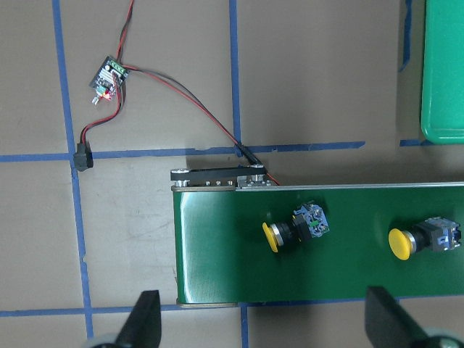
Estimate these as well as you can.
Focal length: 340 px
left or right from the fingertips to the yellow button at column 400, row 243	right
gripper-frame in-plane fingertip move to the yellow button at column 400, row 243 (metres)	0.194 to the right, 0.057 down
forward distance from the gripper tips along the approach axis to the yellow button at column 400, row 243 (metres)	0.257
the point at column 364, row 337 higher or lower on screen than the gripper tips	lower
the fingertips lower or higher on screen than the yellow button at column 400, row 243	lower
